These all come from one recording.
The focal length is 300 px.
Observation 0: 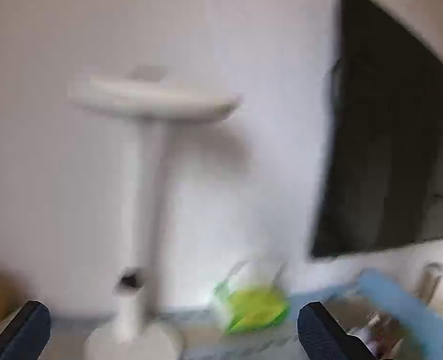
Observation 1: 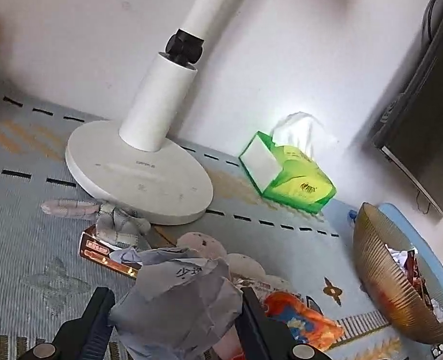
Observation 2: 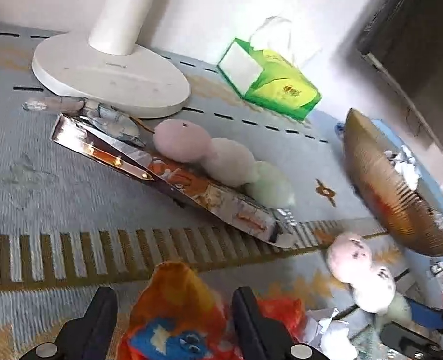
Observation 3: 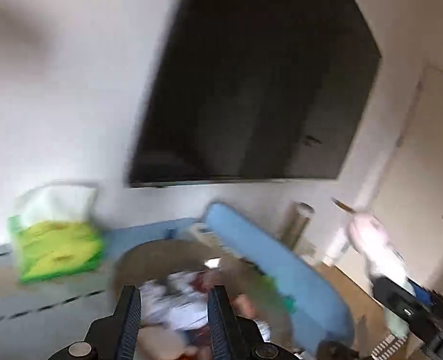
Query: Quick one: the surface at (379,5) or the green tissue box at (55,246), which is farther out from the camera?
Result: That's the surface at (379,5).
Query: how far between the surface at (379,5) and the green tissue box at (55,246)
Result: Around 125.3 centimetres.
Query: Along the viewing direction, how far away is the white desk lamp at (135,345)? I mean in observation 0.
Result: Somewhere near 41.5 centimetres.
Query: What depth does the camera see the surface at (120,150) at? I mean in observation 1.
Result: 28.1 centimetres from the camera.
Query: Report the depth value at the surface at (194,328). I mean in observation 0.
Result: The surface at (194,328) sits about 50.6 centimetres away.
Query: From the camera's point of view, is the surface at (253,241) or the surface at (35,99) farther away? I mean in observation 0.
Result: It's the surface at (253,241).
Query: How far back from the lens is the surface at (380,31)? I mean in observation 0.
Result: Roughly 49.7 centimetres from the viewpoint.
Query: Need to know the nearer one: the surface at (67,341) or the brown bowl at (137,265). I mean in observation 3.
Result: Pretty sure it's the surface at (67,341).
